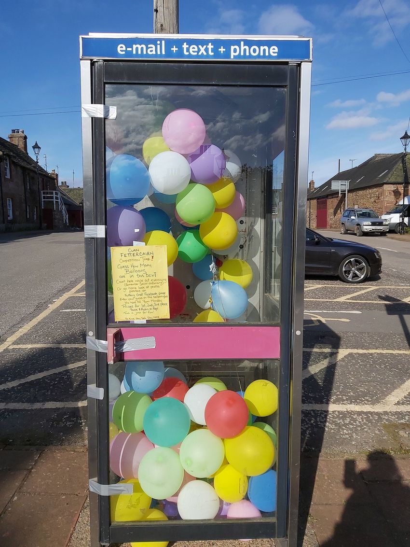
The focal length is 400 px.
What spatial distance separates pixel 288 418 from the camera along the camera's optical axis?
2205 mm

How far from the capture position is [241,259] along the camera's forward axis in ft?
8.90

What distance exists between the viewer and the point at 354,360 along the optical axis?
5.14 metres

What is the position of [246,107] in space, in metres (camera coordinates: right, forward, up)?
(0.23, 2.28, 0.94)

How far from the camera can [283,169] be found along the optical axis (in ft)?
6.99

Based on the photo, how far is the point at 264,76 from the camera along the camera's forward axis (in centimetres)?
200

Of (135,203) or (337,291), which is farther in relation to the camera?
(337,291)

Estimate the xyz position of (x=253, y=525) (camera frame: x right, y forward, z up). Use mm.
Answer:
(266, 2201, -1383)

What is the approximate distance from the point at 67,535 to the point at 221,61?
277cm

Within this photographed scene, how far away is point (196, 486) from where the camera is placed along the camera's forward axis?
2264mm

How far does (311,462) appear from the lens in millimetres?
3117

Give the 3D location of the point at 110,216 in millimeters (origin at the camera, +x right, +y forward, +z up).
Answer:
(-500, 2131, 305)

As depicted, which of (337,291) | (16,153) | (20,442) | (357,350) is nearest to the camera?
(20,442)

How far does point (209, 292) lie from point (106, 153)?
1065mm

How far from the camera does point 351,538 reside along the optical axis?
7.86ft

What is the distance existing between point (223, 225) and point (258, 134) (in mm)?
599

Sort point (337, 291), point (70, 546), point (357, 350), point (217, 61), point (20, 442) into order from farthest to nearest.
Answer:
point (337, 291)
point (357, 350)
point (20, 442)
point (70, 546)
point (217, 61)

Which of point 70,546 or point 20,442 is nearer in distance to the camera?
point 70,546

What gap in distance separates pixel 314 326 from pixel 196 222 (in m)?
4.75

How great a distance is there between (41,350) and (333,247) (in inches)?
294

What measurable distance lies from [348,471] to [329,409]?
942mm

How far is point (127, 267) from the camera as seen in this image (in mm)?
2164

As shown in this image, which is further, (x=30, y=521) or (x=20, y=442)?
(x=20, y=442)
